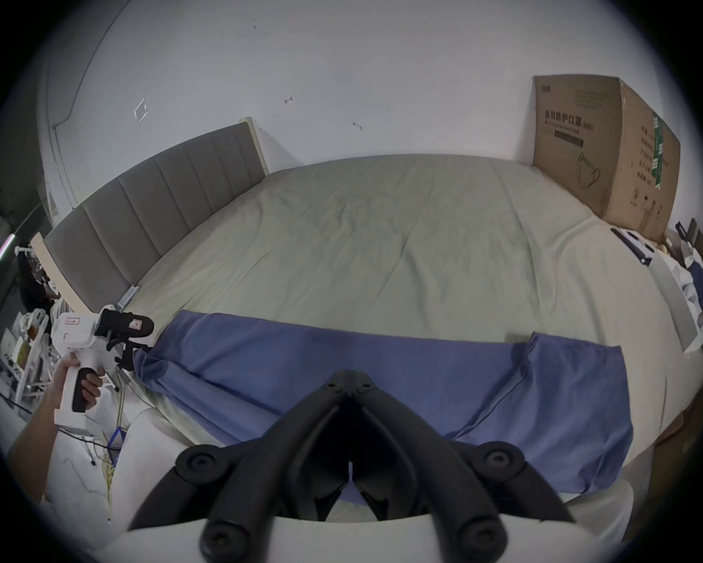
> Depth estimate for point column 202, row 281, please. Use inches. Number only.
15.4
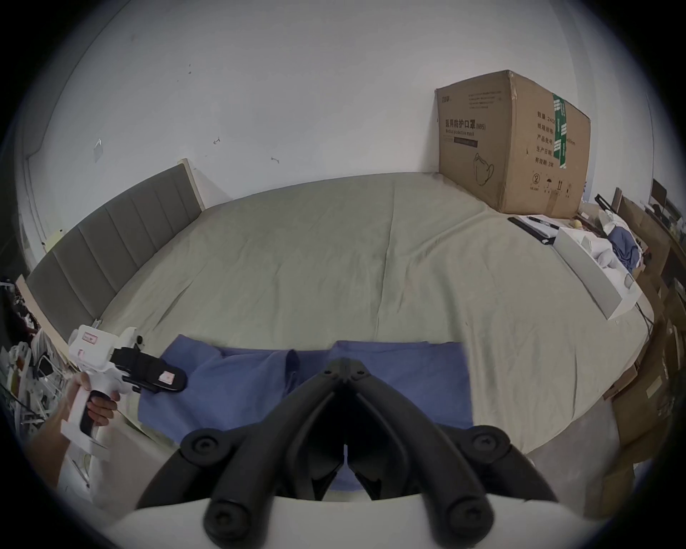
> Depth estimate for point column 324, row 173, please. Use inches. Number only.
41.2
